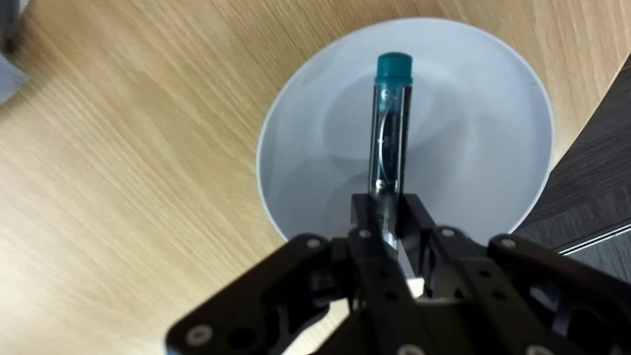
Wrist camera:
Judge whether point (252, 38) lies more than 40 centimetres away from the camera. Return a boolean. false
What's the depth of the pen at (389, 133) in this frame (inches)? 5.9 inches
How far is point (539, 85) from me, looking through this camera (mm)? 191 millimetres
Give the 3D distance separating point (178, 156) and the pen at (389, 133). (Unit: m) 0.184 metres
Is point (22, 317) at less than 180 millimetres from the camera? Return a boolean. false
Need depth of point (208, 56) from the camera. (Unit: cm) 23.9 centimetres
